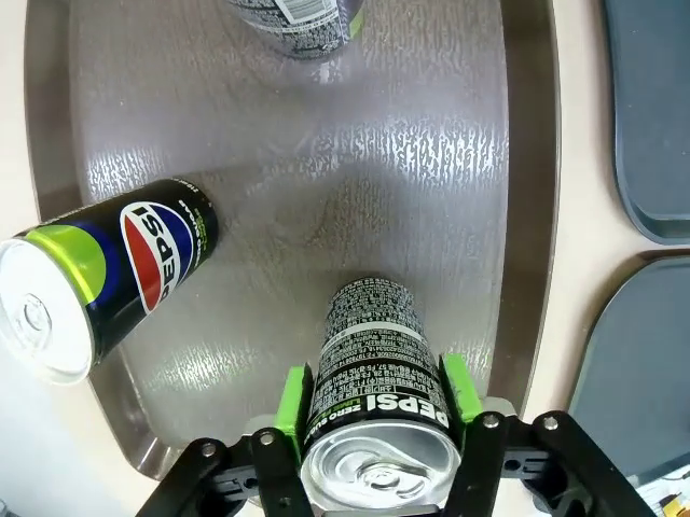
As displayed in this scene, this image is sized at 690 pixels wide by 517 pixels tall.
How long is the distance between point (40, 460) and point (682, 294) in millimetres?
654

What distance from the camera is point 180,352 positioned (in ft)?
0.771

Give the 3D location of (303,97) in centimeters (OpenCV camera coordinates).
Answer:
(-2.0, -8.3, 18.2)

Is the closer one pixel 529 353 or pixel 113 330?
pixel 113 330

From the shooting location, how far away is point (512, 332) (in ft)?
0.717

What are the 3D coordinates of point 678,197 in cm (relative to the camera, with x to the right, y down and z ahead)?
(22.8, -4.5, 19.4)

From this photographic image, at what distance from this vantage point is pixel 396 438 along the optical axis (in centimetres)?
10.0

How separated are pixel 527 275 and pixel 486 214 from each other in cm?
4.1

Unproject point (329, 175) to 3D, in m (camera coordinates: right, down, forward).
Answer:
(-0.008, -0.045, 0.195)

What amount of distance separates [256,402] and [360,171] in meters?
0.164

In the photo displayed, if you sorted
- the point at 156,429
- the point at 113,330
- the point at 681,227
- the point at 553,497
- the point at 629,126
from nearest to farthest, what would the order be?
the point at 553,497 < the point at 113,330 < the point at 629,126 < the point at 681,227 < the point at 156,429

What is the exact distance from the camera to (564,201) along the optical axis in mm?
201

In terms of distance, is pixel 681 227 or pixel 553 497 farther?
pixel 681 227

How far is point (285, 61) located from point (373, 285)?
121 mm

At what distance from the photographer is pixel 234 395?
246mm

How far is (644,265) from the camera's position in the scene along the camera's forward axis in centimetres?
21.2

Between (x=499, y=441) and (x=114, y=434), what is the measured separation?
27.1 centimetres

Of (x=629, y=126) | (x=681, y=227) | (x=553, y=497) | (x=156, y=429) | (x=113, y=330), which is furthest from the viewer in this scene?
(x=156, y=429)

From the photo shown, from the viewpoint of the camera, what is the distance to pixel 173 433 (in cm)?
26.4

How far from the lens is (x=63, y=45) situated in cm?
16.4

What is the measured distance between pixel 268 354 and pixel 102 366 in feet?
0.399

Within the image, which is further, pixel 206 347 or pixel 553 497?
pixel 206 347

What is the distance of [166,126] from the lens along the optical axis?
187 millimetres
